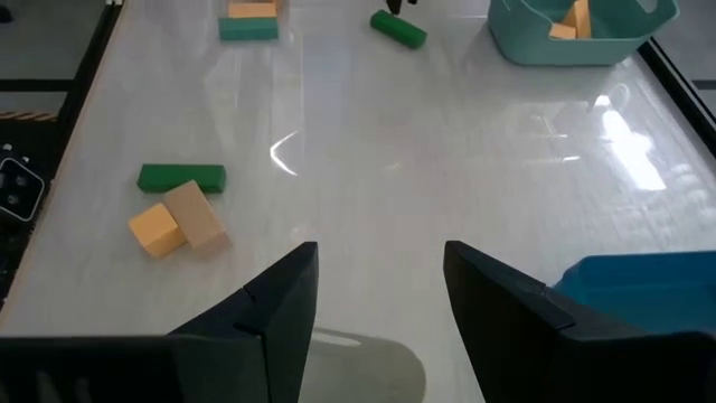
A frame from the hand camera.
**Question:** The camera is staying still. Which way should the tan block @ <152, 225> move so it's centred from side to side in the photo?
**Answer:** right

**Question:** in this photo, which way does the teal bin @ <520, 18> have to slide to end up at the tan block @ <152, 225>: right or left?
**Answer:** left

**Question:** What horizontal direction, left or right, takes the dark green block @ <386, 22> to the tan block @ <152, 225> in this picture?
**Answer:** left

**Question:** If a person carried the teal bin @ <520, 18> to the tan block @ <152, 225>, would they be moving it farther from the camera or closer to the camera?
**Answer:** closer

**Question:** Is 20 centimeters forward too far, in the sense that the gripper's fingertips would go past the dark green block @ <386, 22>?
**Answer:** no

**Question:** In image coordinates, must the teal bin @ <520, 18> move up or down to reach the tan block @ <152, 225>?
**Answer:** down

